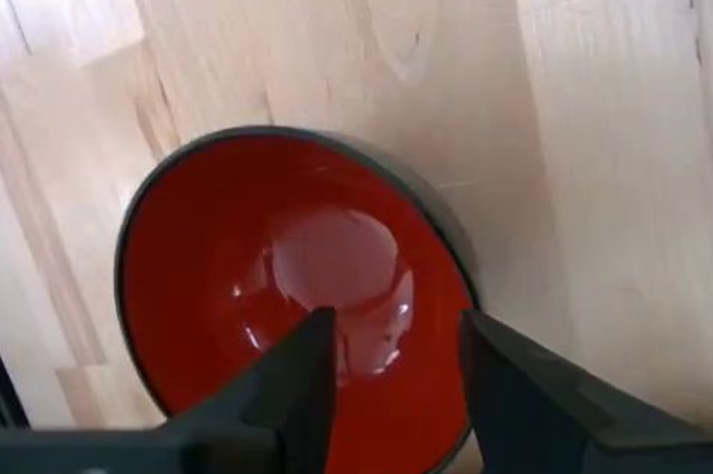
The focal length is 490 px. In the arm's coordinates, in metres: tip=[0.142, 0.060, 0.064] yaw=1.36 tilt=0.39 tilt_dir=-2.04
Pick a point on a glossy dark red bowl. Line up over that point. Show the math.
Glossy dark red bowl: pixel (276, 230)
Where the gripper would land: (462, 253)
Offset right in the picture ≈ -0.067 m
Offset up in the picture ≈ 0.007 m
Picture right, in the arm's axes = (cos(yaw), sin(yaw)) = (cos(1.36), sin(1.36)) = (0.209, 0.978)
Picture up, in the arm's axes = (-sin(yaw), cos(yaw)) = (-0.978, 0.209)
Move = offset right · picture right + offset up · picture up = -0.067 · (0.209, 0.978) + 0.007 · (-0.978, 0.209) = (-0.021, -0.064) m
New position = tip + move = (0.142, 0.060) + (-0.021, -0.064) = (0.121, -0.004) m
Length of the move = √((-0.021)² + (-0.064)²) = 0.067 m
Already lined up (within 0.02 m)? 0.067 ≥ 0.02, so no
